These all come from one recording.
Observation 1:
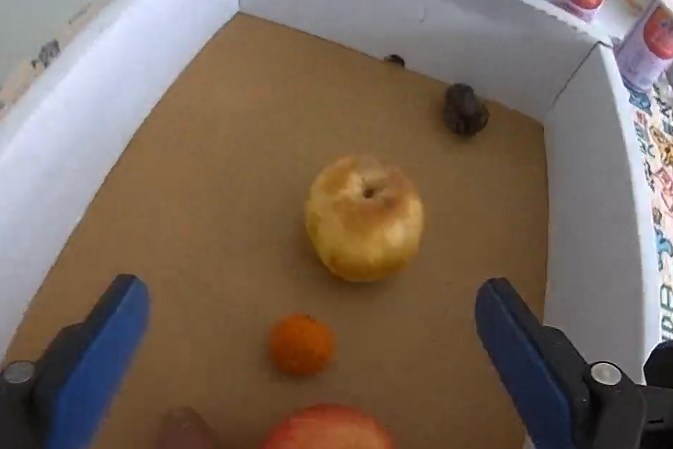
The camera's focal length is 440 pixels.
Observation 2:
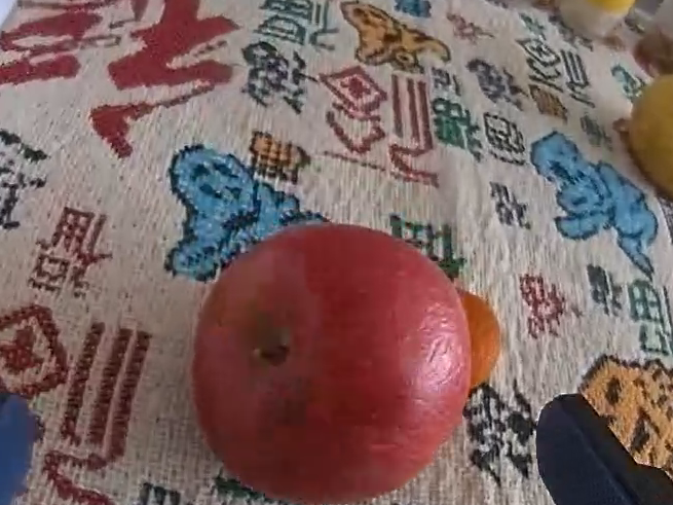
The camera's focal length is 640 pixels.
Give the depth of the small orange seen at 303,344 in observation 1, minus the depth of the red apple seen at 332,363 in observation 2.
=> 73 millimetres
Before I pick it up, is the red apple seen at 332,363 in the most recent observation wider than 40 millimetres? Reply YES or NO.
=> YES
